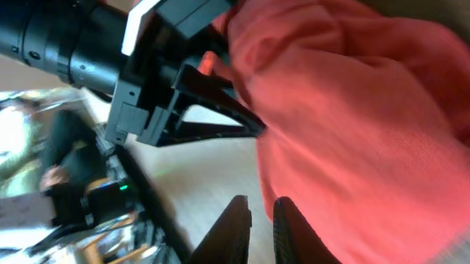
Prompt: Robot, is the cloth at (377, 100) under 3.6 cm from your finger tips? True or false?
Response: false

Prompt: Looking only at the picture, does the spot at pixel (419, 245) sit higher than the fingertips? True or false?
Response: false

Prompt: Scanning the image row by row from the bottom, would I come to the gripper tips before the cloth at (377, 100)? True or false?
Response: true

